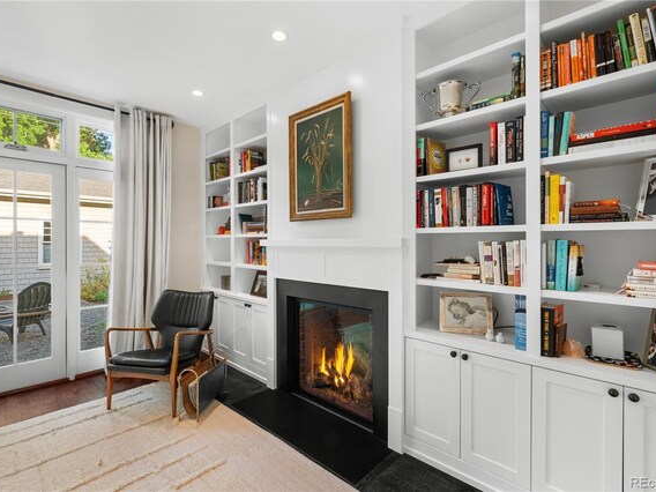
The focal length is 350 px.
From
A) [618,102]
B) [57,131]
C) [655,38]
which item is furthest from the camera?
[57,131]

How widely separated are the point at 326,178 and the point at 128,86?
2040mm

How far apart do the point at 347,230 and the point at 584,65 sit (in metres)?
1.60

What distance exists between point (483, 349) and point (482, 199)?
84 cm

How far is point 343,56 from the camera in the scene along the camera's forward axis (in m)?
2.52

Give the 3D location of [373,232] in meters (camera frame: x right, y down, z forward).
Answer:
(0.31, -0.09, 2.35)

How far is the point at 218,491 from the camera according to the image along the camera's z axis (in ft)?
6.15

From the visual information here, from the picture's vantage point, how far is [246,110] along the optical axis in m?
3.49

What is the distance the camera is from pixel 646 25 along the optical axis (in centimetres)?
147

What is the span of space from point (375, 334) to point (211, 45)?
2320 mm

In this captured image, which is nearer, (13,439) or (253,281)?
(13,439)

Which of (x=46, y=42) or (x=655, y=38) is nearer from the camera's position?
(x=655, y=38)

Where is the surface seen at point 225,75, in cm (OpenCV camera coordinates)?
(-85, -142, 291)

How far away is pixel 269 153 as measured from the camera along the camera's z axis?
315cm

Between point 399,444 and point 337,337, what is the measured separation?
2.93 feet

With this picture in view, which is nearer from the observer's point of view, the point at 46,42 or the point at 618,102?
the point at 618,102

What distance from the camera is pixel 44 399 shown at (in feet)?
9.88

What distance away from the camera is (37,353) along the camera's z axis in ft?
10.7

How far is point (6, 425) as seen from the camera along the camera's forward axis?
256cm

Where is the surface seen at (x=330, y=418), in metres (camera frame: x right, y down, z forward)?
(0.02, 1.30, 2.60)

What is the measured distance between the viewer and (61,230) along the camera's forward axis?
336cm

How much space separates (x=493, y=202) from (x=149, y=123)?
3.51 meters

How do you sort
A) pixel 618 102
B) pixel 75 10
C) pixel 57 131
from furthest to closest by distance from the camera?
pixel 57 131 > pixel 75 10 > pixel 618 102
